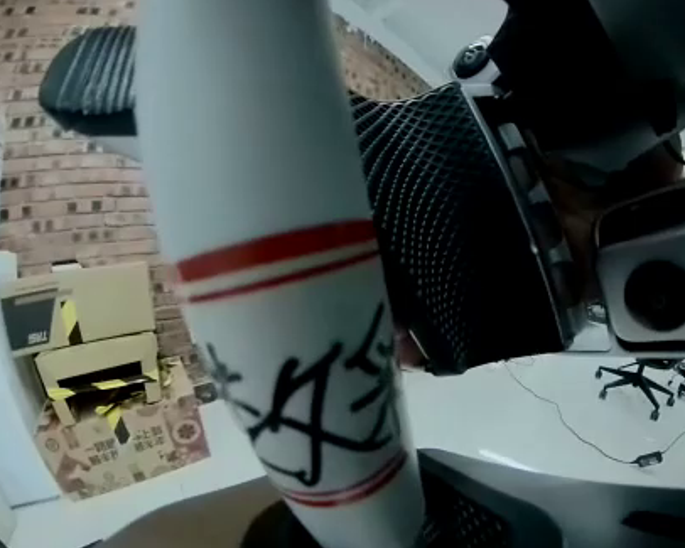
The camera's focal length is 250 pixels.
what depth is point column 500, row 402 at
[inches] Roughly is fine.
about 47 in
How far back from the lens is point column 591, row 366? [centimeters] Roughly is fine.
about 147 cm
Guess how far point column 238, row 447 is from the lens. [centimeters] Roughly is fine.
about 93 cm
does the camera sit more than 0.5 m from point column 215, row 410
yes
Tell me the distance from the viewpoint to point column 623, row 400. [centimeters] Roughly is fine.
about 94 cm
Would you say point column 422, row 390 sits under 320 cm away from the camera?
yes
